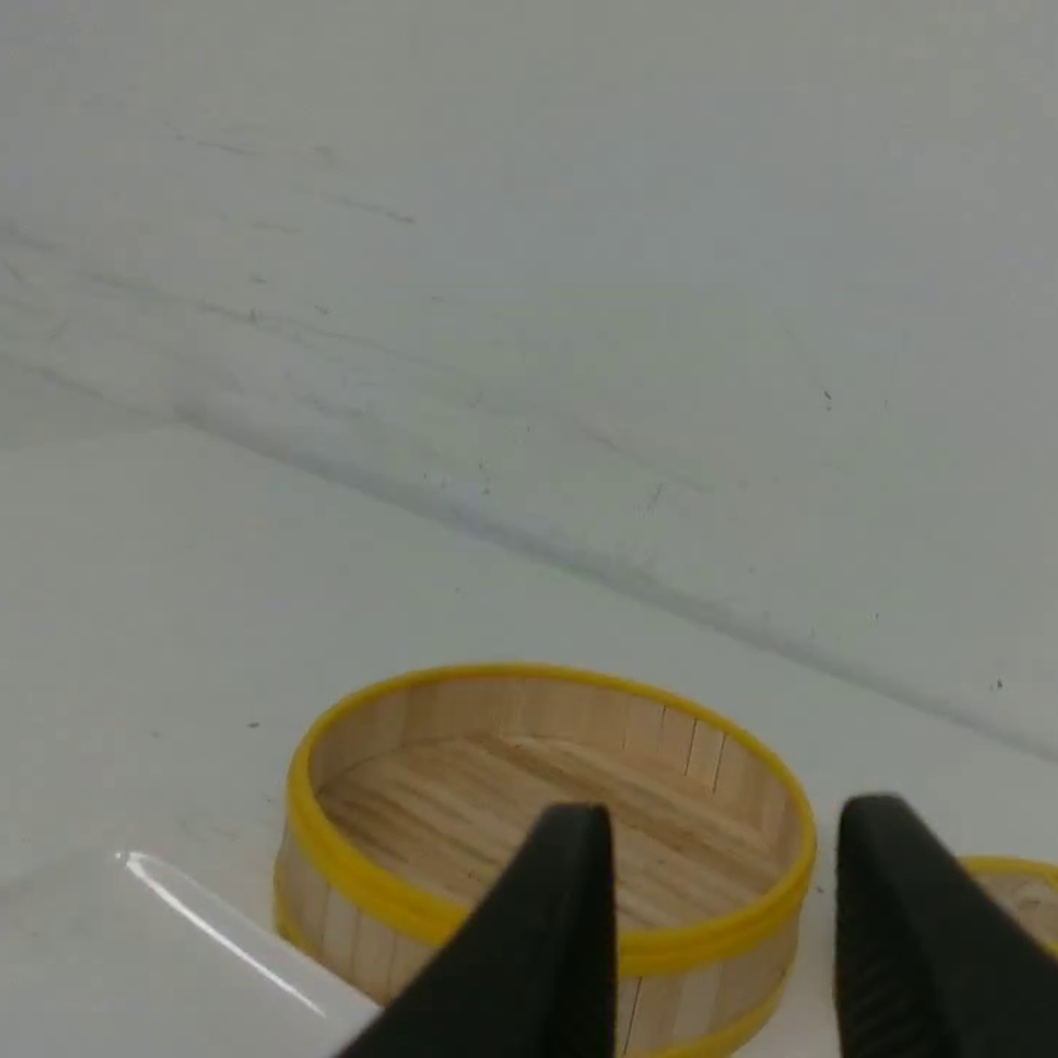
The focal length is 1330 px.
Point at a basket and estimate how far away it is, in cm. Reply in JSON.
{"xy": [438, 758], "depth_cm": 63.2}
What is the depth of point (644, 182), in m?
0.892
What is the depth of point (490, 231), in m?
0.966
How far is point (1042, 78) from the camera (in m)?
0.747
